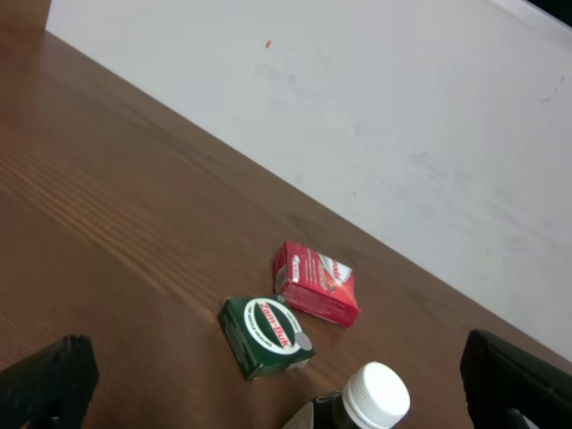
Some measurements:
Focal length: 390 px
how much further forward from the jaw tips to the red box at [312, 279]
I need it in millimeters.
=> 246mm
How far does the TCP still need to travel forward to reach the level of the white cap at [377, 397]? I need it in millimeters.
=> 62mm
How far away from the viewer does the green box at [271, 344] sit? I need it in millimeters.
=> 301mm
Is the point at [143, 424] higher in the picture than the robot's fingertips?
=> no
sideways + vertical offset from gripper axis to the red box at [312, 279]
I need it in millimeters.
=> right: 41mm, down: 154mm
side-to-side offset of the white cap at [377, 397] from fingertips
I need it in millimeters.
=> right: 53mm
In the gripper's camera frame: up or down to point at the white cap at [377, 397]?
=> down
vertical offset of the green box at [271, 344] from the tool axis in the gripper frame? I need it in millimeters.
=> down: 151mm
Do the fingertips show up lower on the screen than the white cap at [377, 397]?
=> no
